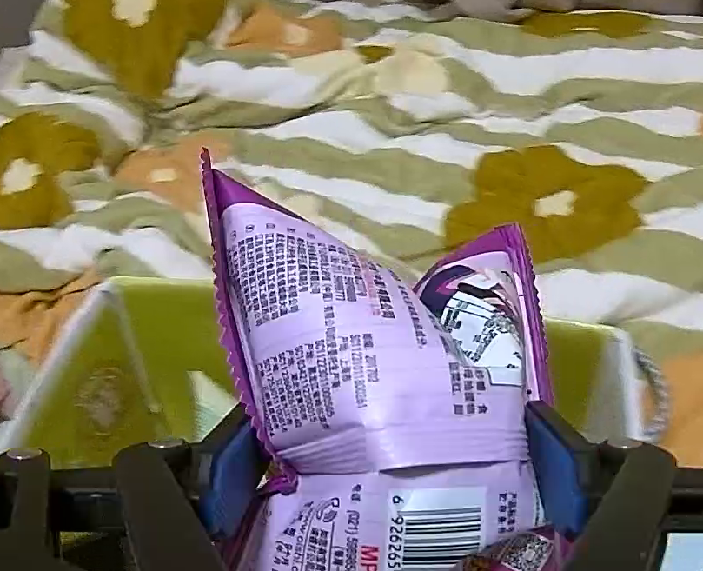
Prompt: Give the depth of the point at column 35, row 323 relative to the camera.
Response: Around 70.3 centimeters.

Prompt: Does the point at column 354, row 441 fall at a range of less than 20 centimeters from the camera?
Response: Yes.

Prompt: Range to the point at column 121, row 316?
Response: Around 30.9 centimeters.

